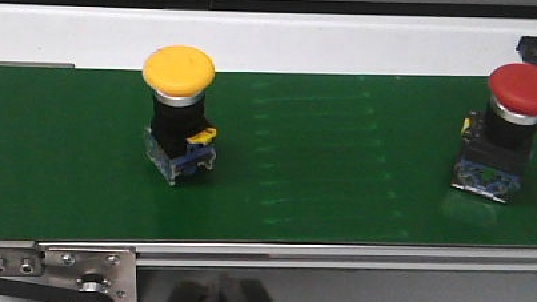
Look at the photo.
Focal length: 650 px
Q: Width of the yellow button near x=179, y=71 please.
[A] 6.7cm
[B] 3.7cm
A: [B] 3.7cm
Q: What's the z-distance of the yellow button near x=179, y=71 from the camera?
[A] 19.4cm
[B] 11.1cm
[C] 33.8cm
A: [C] 33.8cm
